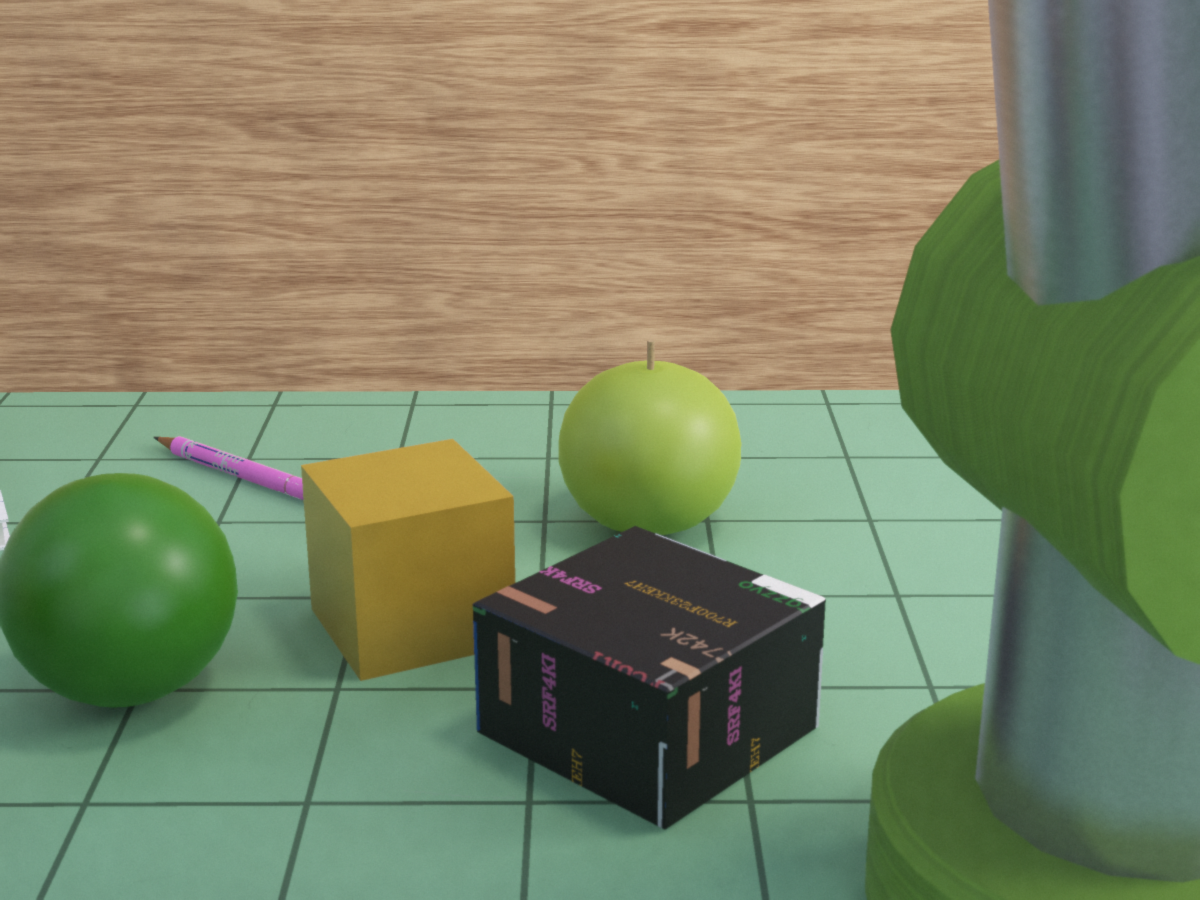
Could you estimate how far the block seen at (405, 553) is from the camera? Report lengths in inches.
Roughly 19.5 inches
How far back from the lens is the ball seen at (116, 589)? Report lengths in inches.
Roughly 17.9 inches
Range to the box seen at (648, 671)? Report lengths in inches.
Roughly 16.8 inches
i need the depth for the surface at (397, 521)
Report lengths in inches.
Roughly 19.3 inches
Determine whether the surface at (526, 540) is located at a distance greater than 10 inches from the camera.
Yes
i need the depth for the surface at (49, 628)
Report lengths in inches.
Roughly 17.9 inches
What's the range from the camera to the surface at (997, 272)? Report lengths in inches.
Roughly 13.6 inches
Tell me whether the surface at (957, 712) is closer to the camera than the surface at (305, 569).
Yes
